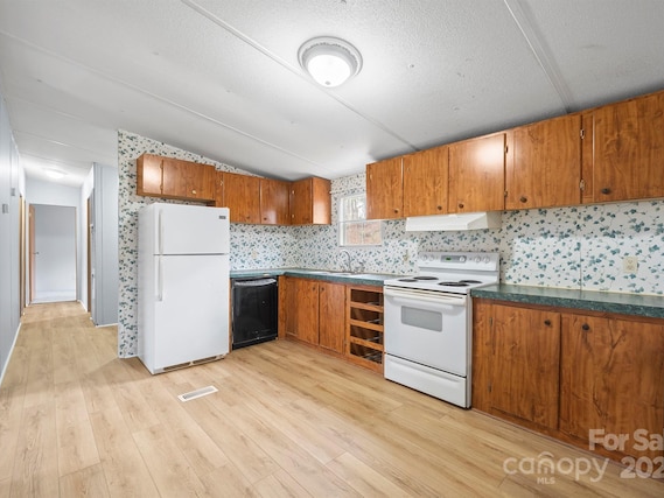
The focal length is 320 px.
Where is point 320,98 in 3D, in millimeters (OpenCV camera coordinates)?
(-93, -1213, 2548)

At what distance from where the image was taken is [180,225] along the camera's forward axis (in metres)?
3.20

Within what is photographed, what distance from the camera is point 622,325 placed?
1.78 metres

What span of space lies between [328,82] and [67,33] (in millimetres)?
1803

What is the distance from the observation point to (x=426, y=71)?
82.0 inches

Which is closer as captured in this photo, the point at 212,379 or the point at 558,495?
the point at 558,495

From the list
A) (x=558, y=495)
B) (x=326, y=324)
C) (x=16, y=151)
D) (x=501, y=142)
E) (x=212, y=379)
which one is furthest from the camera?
(x=16, y=151)

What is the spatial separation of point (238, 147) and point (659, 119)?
11.9 ft

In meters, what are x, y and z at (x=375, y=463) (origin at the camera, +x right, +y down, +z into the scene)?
(0.25, 1.25, 1.83)

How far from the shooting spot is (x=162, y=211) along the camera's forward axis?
309 cm

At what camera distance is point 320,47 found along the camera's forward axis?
192 centimetres

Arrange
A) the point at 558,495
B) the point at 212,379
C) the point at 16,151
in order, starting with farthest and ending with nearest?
the point at 16,151 → the point at 212,379 → the point at 558,495

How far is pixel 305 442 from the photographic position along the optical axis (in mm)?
2038

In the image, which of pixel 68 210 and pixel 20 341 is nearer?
pixel 20 341

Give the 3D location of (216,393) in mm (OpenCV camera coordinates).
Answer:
(-990, 1242, 2726)

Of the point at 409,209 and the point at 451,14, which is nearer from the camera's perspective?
the point at 451,14

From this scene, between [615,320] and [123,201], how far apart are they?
4490mm

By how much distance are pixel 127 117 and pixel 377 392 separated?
3640 mm

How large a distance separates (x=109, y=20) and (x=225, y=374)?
2.91 meters

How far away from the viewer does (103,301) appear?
5.03m

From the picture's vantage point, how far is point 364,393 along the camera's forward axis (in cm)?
272

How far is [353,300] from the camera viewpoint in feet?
11.3

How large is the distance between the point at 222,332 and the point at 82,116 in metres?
2.74
